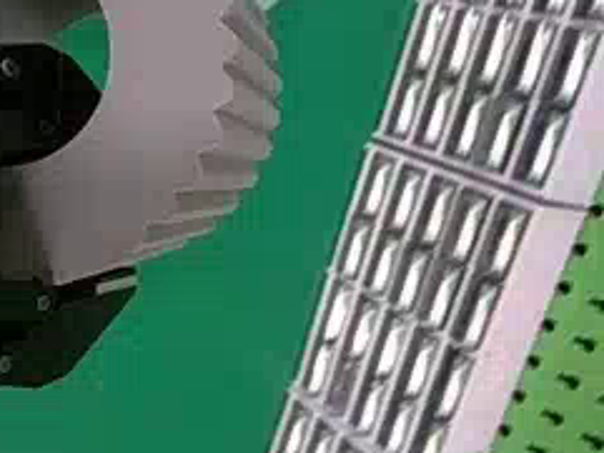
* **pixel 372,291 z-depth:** 62.4cm.
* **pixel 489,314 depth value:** 52.4cm.
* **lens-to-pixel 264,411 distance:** 70.1cm.
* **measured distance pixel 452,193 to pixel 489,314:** 12.9cm.
